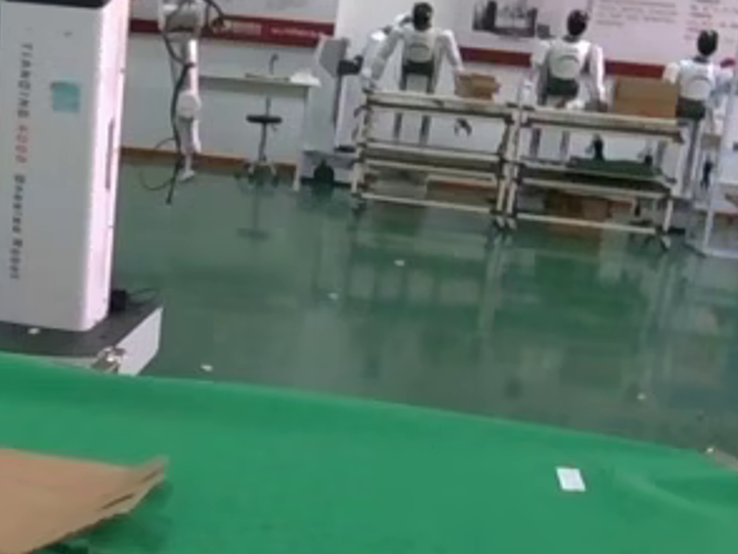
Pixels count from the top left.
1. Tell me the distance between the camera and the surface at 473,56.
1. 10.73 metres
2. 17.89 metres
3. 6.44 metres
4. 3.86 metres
3. 6.44 metres
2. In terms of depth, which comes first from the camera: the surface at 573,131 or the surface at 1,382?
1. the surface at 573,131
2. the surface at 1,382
2. the surface at 1,382
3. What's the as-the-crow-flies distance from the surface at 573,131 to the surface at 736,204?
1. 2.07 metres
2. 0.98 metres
2. 0.98 metres
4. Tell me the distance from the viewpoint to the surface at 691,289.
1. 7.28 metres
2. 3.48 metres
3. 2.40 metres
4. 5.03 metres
4. 5.03 metres
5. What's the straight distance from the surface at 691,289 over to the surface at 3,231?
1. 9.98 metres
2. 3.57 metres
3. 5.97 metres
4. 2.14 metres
2. 3.57 metres
